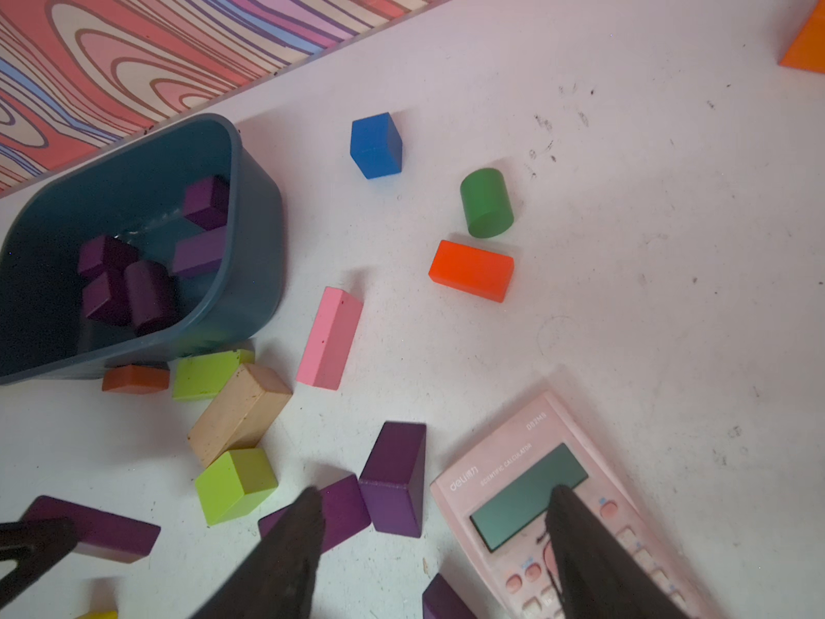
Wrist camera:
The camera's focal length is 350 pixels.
- With 0.13 metres more along my pointing direction, would I still be short of the teal storage bin near column 118, row 198? Reply YES or NO.
- YES.
- How far in front of the end effector tip, along its axis, is the pink bar near column 335, row 323?
- Around 0.137 metres.
- Would the gripper still be short of the pink calculator near column 493, row 488 after advancing 0.11 metres in the direction it points? Reply YES or NO.
- NO.
- which way in the cam pic up or down so the jaws face the teal storage bin near column 118, row 198
- Up.
